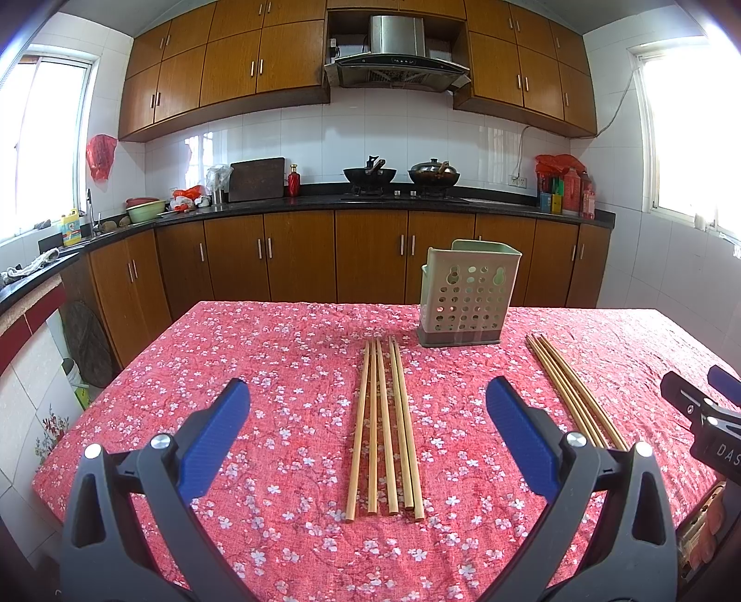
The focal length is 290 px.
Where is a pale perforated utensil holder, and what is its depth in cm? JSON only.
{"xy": [467, 281], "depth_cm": 35.7}
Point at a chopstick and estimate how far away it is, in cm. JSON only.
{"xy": [382, 371], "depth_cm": 34.0}
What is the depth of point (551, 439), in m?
0.07
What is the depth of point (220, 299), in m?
1.54
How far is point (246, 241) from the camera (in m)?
1.42
